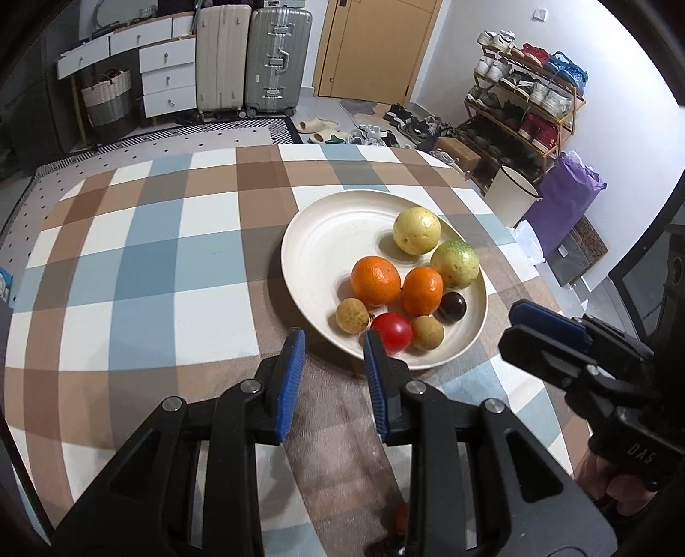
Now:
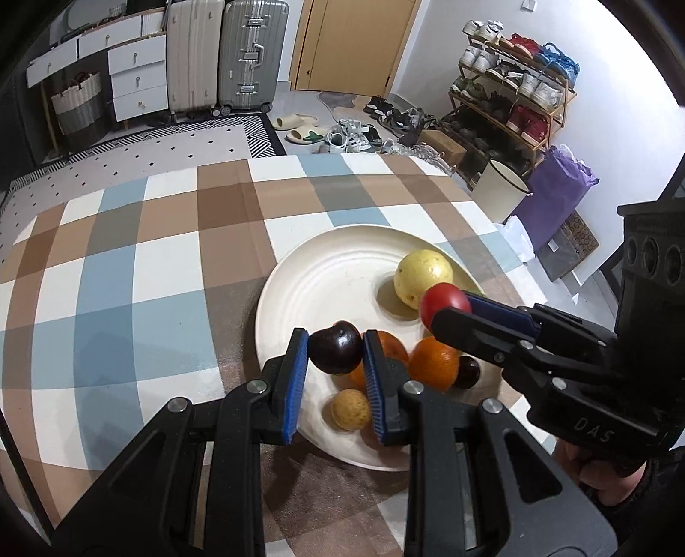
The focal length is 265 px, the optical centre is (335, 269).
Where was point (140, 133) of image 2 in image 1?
[168, 130]
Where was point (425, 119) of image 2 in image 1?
[442, 128]
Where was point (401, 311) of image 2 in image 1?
[399, 256]
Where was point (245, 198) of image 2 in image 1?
[276, 172]
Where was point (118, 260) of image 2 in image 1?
[166, 209]
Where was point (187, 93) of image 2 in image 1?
[215, 94]
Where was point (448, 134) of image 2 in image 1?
[463, 142]
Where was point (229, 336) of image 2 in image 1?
[258, 262]
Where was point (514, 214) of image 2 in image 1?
[524, 219]
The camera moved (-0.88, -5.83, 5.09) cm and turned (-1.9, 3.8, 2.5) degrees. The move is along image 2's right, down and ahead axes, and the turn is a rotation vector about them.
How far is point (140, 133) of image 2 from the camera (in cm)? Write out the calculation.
Match in image 1: (168, 130)
Lens distortion: too large to triangulate
Depth ≈ 103.0 cm
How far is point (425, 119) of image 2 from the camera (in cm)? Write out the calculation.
Match in image 1: (442, 128)
Lens distortion: too large to triangulate
Depth ≈ 155.3 cm
